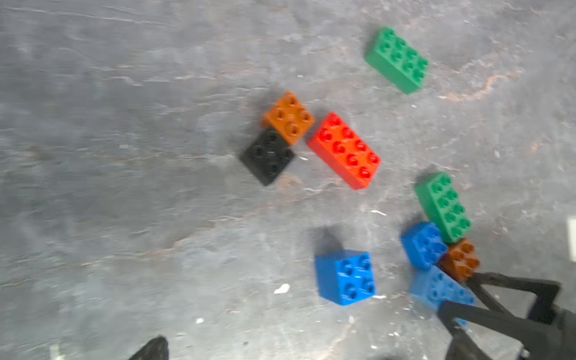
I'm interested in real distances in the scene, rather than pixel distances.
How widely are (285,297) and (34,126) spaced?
0.203 meters

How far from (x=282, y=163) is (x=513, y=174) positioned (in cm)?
33.3

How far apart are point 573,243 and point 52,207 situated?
1.180ft

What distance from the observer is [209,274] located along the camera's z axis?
21.7 cm

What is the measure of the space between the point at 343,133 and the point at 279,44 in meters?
0.095

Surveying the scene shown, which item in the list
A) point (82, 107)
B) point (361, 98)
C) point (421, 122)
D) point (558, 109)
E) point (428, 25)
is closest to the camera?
point (82, 107)

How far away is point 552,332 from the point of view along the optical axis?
18.1cm

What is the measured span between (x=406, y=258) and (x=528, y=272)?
0.207 meters

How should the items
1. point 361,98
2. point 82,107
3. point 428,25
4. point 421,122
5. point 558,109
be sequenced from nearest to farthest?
point 82,107, point 361,98, point 421,122, point 428,25, point 558,109

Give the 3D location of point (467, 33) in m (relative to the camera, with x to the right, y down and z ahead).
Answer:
(0.236, -0.179, 0.369)

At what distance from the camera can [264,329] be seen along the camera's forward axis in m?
0.226

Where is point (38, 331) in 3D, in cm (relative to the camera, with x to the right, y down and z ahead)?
(-14.7, 8.4, 17.9)

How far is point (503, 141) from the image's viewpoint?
369 millimetres

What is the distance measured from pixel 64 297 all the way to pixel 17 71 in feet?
0.446

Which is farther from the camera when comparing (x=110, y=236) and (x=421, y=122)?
(x=421, y=122)

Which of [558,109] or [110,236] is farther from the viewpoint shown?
[558,109]

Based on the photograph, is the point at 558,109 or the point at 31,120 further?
the point at 558,109

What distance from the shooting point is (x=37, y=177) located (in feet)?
0.622

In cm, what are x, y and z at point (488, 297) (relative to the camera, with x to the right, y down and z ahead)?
(21.3, 11.7, 29.3)

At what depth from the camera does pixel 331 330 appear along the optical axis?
24.6 cm

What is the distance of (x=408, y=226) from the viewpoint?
11.45 inches

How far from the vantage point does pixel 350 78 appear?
0.948 feet

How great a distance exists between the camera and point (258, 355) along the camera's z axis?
0.222 meters
